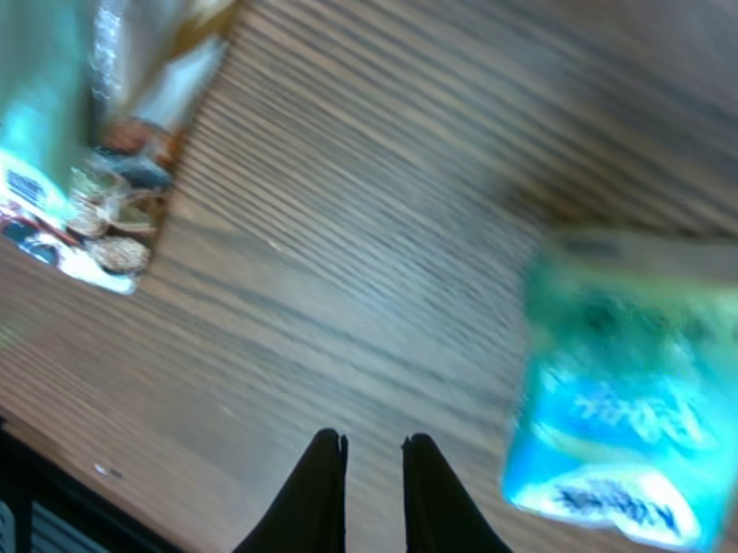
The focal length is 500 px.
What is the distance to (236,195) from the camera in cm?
15.6

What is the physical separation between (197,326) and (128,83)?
92mm

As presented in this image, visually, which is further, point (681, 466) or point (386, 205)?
point (386, 205)

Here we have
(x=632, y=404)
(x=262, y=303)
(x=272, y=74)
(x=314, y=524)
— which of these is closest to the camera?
(x=314, y=524)

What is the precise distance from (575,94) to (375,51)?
4.8 centimetres

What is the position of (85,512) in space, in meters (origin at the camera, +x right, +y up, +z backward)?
(-0.154, -0.128, -0.275)

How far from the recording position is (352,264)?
15.0 centimetres

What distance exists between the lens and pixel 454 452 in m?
0.167

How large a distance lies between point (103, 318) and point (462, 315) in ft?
0.494

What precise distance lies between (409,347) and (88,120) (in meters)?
0.107

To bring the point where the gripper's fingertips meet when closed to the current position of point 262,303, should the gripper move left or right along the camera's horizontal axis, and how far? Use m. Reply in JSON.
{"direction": "left", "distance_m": 0.039}

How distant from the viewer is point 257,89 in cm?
13.7

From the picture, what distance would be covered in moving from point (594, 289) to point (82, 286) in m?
0.193

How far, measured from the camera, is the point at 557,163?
0.116 metres

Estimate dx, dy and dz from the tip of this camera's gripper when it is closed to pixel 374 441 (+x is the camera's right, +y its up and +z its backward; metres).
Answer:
(-0.001, -0.025, -0.085)

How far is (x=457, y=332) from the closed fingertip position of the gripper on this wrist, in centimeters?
5.9

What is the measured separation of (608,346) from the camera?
0.099 meters

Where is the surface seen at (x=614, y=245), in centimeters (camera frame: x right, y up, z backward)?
(5.5, 0.7, -10.9)

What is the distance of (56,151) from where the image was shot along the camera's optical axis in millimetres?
123

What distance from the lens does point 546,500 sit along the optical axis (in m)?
0.124

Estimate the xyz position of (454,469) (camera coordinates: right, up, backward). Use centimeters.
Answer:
(3.0, -6.6, -17.0)

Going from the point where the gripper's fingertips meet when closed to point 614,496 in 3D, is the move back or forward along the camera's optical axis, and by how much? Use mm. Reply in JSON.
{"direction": "forward", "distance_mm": 22}

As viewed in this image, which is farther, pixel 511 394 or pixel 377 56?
pixel 511 394

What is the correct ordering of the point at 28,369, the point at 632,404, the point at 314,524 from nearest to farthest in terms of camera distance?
the point at 314,524 < the point at 632,404 < the point at 28,369

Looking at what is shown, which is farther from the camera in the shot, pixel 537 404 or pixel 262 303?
pixel 262 303

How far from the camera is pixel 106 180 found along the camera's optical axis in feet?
0.470

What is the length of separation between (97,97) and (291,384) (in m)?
0.109
